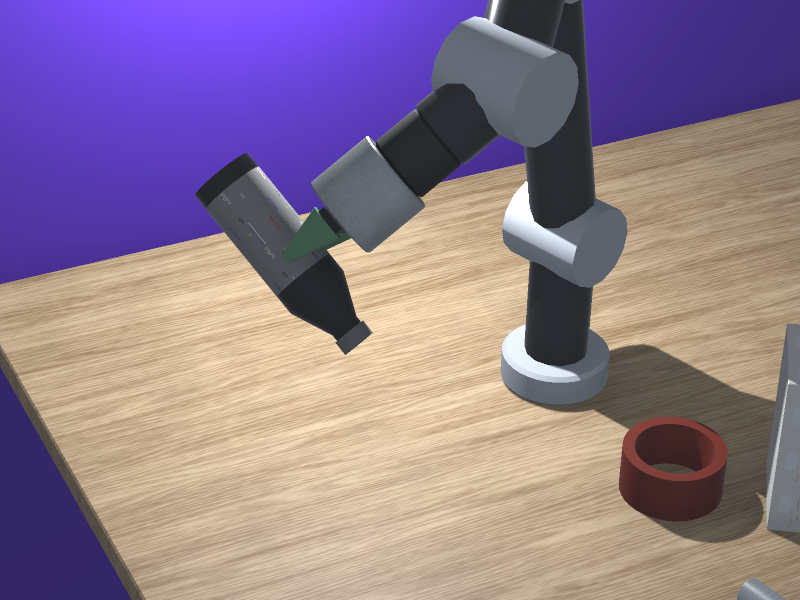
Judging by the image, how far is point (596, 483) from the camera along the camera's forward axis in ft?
6.887

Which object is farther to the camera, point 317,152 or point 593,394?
point 317,152

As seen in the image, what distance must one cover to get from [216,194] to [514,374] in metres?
0.489

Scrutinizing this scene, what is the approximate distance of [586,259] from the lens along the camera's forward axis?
6.924 ft

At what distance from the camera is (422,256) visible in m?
2.425

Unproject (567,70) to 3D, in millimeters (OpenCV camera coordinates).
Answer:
(137, -188, 1807)

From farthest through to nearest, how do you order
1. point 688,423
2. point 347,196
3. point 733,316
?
point 733,316 → point 688,423 → point 347,196

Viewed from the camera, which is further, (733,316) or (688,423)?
(733,316)

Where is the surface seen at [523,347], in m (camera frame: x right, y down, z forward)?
(0.125, 0.048, 2.223)

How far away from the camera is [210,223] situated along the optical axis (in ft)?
8.014

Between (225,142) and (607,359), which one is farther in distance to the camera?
(225,142)

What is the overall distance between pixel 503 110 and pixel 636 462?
0.429 m

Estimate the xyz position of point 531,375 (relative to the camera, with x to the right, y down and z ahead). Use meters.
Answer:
(0.131, 0.075, 2.187)

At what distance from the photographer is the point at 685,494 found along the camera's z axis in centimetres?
203.7

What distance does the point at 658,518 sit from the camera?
2.056m

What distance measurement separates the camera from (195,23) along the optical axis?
90.57 inches

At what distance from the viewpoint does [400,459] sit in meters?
2.124

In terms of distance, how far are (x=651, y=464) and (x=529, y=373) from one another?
0.157 metres

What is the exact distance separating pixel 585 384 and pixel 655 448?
11.5 centimetres

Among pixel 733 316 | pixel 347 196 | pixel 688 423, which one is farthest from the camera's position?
pixel 733 316

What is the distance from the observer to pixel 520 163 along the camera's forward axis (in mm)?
2597

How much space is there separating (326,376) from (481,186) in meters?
0.416

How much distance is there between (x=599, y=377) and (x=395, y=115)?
447 mm
